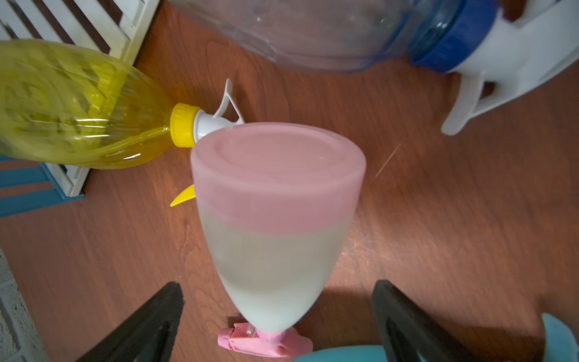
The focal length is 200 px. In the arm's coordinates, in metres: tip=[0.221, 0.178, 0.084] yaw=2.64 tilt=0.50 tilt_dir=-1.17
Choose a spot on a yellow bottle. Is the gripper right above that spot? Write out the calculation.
Yellow bottle: pixel (87, 113)
Spot straight below the gripper: (318, 228)
Offset right in the picture ~ -0.143 m
Offset up in the picture ~ 0.081 m
Picture right, in the arm's axes = (cos(yaw), sin(yaw)) = (cos(2.64), sin(2.64)) = (-0.877, 0.481)
Picture up, in the arm's axes = (-sin(yaw), cos(yaw)) = (-0.481, -0.877)
Move = offset right * picture right + offset up * picture up = -0.143 * (-0.877, 0.481) + 0.081 * (-0.481, -0.877) = (0.086, -0.140) m
Target = tip + move = (0.221, 0.178) + (0.086, -0.140) = (0.307, 0.038) m
Length of the move = sqrt(0.086**2 + (-0.140)**2) = 0.164 m
Lined up (within 0.02 m)? 0.164 >= 0.02, so no
